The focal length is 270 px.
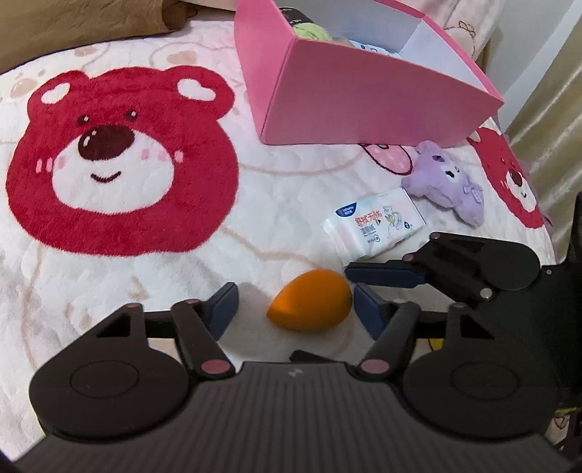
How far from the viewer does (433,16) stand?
31.3 centimetres

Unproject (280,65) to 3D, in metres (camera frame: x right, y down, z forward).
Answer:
(-0.008, -0.106, 0.156)

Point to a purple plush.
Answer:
[447,181]

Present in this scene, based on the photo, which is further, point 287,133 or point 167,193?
point 287,133

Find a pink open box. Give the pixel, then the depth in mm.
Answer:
[363, 108], 215 mm

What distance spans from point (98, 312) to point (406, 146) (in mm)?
339

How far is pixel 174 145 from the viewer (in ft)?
0.663

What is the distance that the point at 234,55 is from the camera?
274 mm

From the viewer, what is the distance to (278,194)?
21.4 centimetres

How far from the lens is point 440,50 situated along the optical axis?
0.301 metres

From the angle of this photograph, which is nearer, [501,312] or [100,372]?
[100,372]

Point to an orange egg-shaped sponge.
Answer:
[311,305]

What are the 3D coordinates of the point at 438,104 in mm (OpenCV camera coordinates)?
(146, -123, 225)

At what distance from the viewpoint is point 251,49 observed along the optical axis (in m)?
0.217

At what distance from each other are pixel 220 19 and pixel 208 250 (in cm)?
34.1

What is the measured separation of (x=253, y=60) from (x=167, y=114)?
9.3 centimetres

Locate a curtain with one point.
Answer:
[553, 108]

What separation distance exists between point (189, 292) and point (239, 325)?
38 millimetres

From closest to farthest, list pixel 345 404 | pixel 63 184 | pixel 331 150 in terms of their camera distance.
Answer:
1. pixel 345 404
2. pixel 63 184
3. pixel 331 150

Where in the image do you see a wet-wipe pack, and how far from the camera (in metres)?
[374, 226], 0.208 metres

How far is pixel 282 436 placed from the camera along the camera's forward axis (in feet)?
0.132

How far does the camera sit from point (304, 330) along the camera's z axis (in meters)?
0.163
